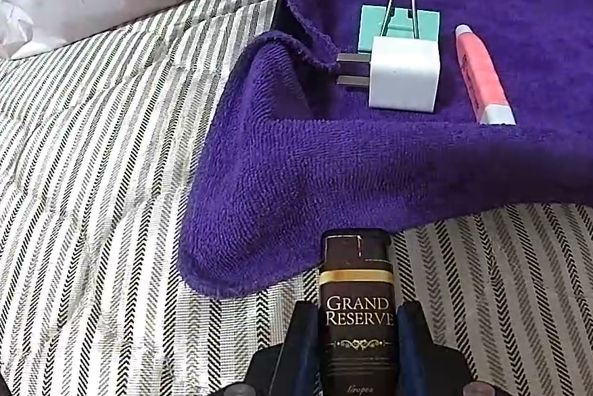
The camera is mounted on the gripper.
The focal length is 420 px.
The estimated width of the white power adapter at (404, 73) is 0.03 m.
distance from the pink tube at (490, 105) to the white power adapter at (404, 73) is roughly 0.04 m
